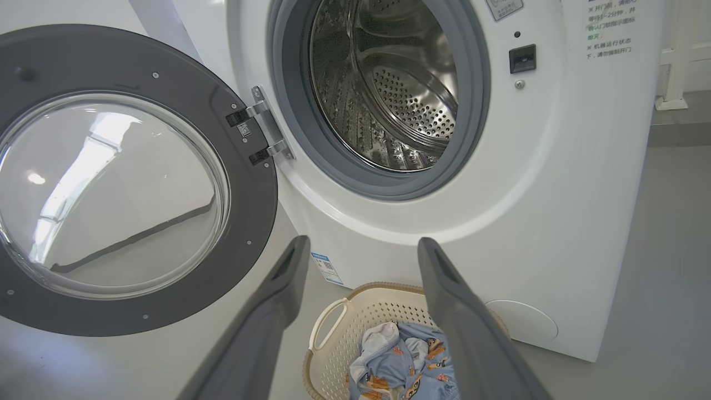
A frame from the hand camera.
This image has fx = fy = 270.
Input: Of the basket at (355, 311) and point (437, 216), which is a longer way from the camera?
Options: point (437, 216) | the basket at (355, 311)
Output: the basket at (355, 311)
Input: How far does point (608, 188) lie from the point of view of this shot?
Options: 6.1 cm | 12.2 cm | 24.2 cm | 3.1 cm
Output: 24.2 cm
Input: what is distance of point (610, 147) to the camera
Options: 33.4 cm | 22.4 cm
Output: 22.4 cm
Input: When you look at this picture and think about how far things are from the camera, which would you say is nearer, point (357, 211) or point (156, 108)?
Options: point (357, 211) | point (156, 108)
Output: point (156, 108)
Input: Tell me how far into the scene point (309, 172) sits, measured from the camera.
Options: 51.1 cm | 15.3 cm | 28.0 cm | 93.4 cm
Output: 51.1 cm
Input: Checking: how far is point (637, 272) from my camera right now?
Options: 21.8 cm | 32.4 cm | 48.0 cm
Output: 48.0 cm
Input: If you measured straight from the basket at (355, 311) to point (608, 188) with a ruler, what would you get?
Options: 87.4 cm | 19.5 cm | 41.3 cm
Output: 41.3 cm
